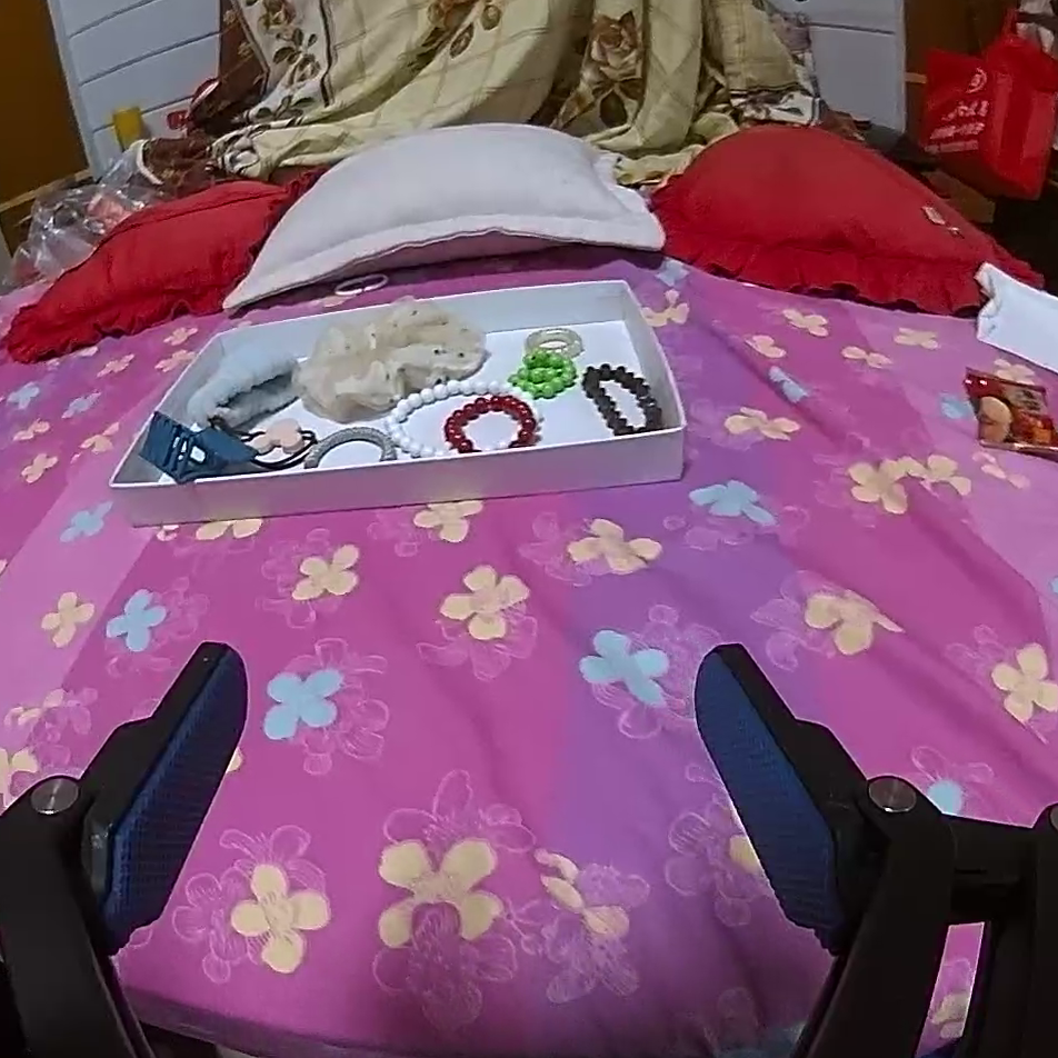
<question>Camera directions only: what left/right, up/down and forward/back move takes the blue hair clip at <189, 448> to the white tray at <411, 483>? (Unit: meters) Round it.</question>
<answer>Right 0.13 m; down 0.02 m; back 0.00 m</answer>
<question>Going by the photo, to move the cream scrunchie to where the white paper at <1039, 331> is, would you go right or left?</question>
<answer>Right</answer>
